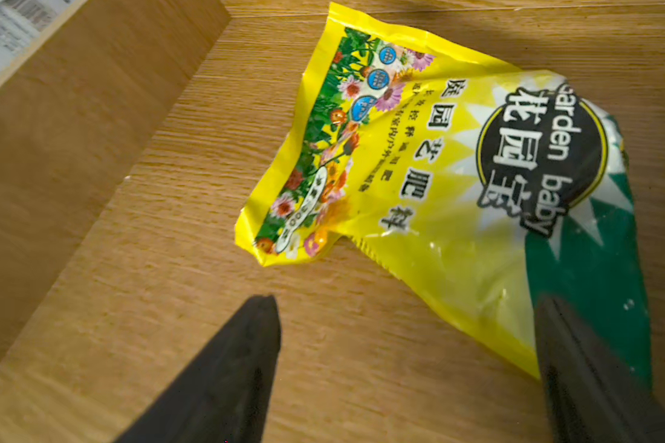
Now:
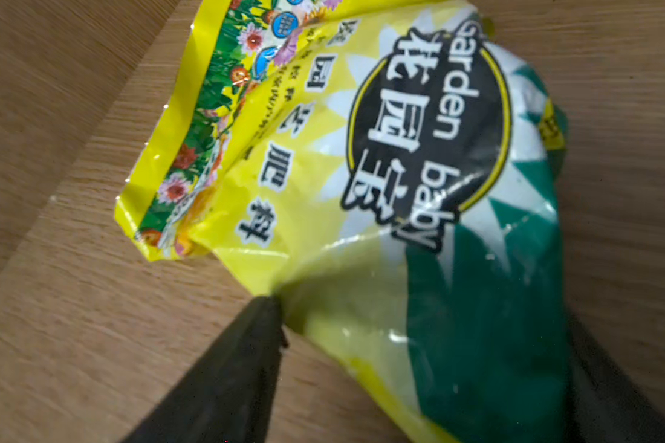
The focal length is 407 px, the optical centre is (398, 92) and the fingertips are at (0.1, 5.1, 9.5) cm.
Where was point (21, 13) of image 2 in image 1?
[120, 29]
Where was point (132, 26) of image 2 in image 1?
[191, 44]
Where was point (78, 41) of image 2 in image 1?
[155, 53]
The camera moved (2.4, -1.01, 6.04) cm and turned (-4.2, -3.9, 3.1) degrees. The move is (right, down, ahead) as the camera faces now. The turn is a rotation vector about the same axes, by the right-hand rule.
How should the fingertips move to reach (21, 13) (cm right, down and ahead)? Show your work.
Match in image 1: (120, 29)
Lens distortion: small
With the camera's turn undone = (120, 29) rotated by (4.2, 3.9, -3.1) degrees = (152, 15)
Disparity in x = 152 − 21 = 131 px
Pixels from centre = 152 − 398 = -246 px
Depth = (focal length × move right − pixels from centre × move ahead) ÷ disparity = (407 × 2.4 − (-246) × 6.04) ÷ 131 = (976.8 − (-1485.84)) ÷ 131 = 2462.64 ÷ 131 = 18.8 cm
Right of the camera ≈ -17.5 cm
Down from the camera ≈ -3.4 cm
From the fingertips = (right, down, depth) − fingertips = (-17.5, -3.4, 18.8) − (0.1, 5.1, 9.5) = (-17.6, -8.5, 9.3) cm
Between the fingers? no
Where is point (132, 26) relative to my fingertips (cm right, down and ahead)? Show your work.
Match in image 1: (191, 44)
Lens distortion: small
With the camera's turn undone = (191, 44) rotated by (4.2, 3.9, -3.1) degrees = (220, 26)
Disparity in x = 220 − 132 = 88 px
Pixels from centre = 220 − 398 = -178 px
Depth = (focal length × move right − pixels from centre × move ahead) ÷ disparity = (407 × 2.4 − (-178) × 6.04) ÷ 88 = (976.8 − (-1075.12)) ÷ 88 = 2051.92 ÷ 88 = 23.3 cm
Right of the camera ≈ -15.3 cm
Down from the camera ≈ -3.5 cm
From the fingertips = (right, down, depth) − fingertips = (-15.3, -3.5, 23.3) − (0.1, 5.1, 9.5) = (-15.4, -8.6, 13.8) cm
Between the fingers? no
